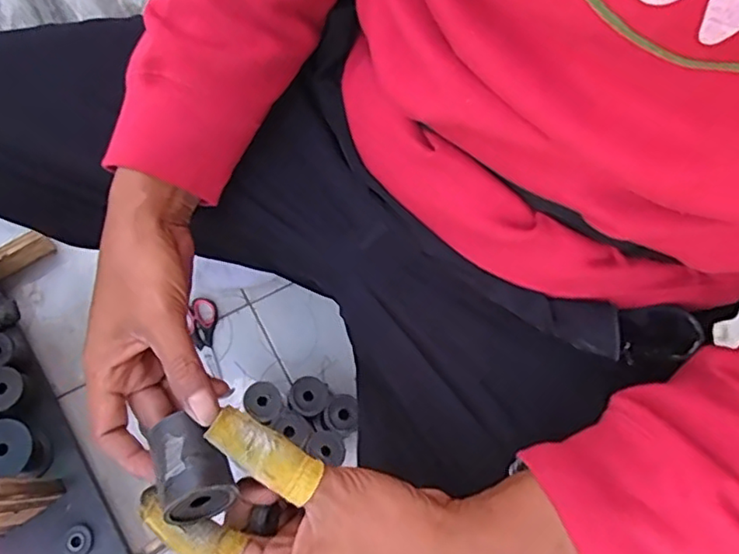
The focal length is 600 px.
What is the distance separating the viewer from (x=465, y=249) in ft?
1.296

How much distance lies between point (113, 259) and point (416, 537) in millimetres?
240

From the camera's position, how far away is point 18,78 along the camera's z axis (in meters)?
0.440

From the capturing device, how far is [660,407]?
14.92 inches

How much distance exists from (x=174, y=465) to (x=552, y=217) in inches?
10.22

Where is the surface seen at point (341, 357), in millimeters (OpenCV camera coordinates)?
(-41, 97, 759)

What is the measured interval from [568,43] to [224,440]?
0.269 metres

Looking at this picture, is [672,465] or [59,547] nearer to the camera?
[672,465]

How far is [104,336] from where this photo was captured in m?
0.356

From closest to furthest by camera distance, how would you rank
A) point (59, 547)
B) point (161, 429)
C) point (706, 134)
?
point (706, 134) < point (161, 429) < point (59, 547)

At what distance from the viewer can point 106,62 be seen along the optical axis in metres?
0.468

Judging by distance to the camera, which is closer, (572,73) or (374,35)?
(572,73)

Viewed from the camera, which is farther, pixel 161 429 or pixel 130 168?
pixel 130 168

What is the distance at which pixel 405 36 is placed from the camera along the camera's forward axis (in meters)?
0.340

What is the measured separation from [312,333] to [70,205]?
37.3 centimetres

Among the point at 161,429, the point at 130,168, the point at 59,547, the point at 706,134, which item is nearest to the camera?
the point at 706,134

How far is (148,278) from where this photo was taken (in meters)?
0.358

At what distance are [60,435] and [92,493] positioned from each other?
0.231ft

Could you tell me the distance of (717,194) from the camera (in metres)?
0.280

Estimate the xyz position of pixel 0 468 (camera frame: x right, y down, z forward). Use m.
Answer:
(-0.354, 0.183, 0.542)

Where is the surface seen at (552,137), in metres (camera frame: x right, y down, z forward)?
(0.087, -0.069, 0.307)

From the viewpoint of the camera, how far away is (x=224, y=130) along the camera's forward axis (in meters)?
0.404

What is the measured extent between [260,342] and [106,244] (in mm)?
400
